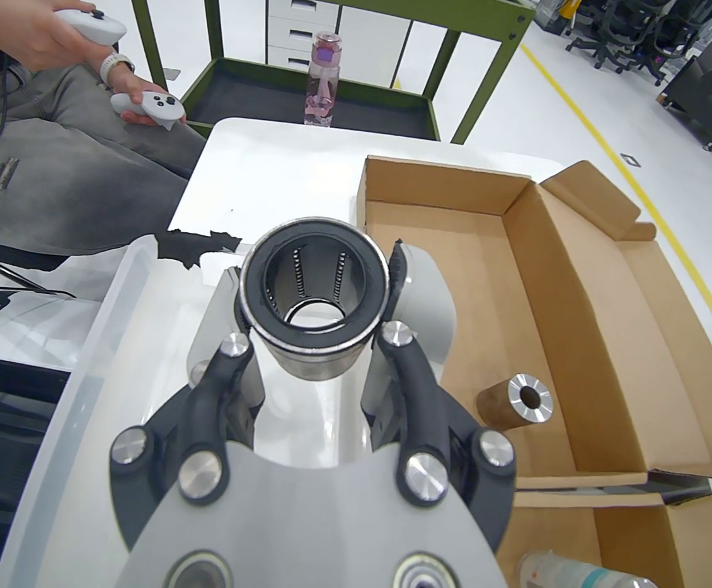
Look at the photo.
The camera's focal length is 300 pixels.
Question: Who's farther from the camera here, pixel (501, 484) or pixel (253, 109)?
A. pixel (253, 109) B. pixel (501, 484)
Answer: A

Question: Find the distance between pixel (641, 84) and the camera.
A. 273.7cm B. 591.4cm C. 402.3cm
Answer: A

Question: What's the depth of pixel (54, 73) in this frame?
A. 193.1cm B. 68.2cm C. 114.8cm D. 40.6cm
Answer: D

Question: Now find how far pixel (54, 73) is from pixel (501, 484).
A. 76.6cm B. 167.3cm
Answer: A

